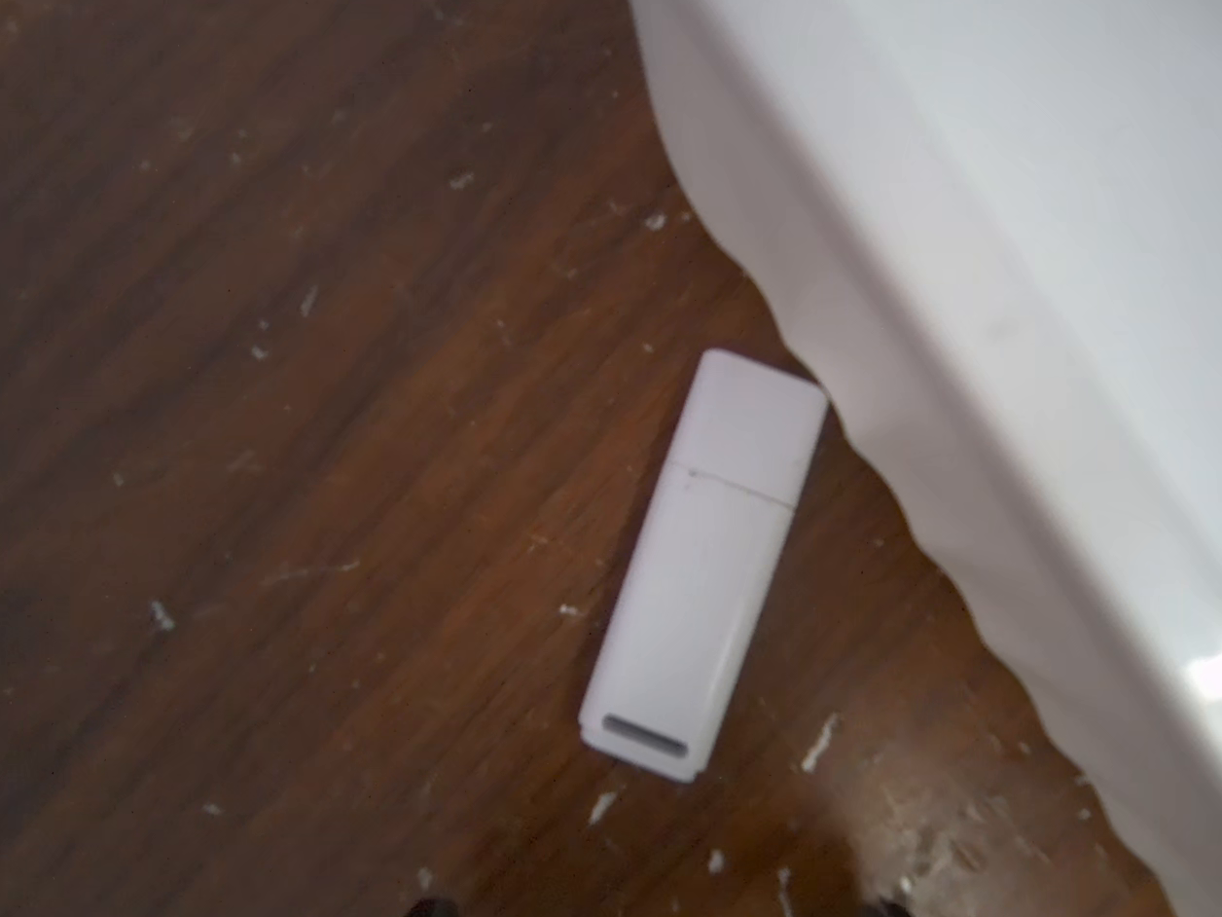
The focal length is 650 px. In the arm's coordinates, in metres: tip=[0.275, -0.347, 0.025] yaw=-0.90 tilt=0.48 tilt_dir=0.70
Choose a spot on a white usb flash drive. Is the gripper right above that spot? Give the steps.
White usb flash drive: at (716, 525)
Going straight down, the gripper lands at: (662, 883)
Offset right in the picture ≈ 0.008 m
Offset up in the picture ≈ 0.051 m
Picture right, in the arm's axes = (cos(yaw), sin(yaw)) = (cos(-0.90), sin(-0.90)) = (0.622, -0.783)
Picture up, in the arm's axes = (-sin(yaw), cos(yaw)) = (0.783, 0.622)
Move = offset right × picture right + offset up × picture up = 0.008 × (0.622, -0.783) + 0.051 × (0.783, 0.622) = (0.045, 0.025) m
Goal = tip + move = (0.275, -0.347) + (0.045, 0.025) = (0.320, -0.322) m
Length of the move = √(0.045² + 0.025²) = 0.051 m
Lined up (within 0.02 m)? 0.051 ≥ 0.02, so no
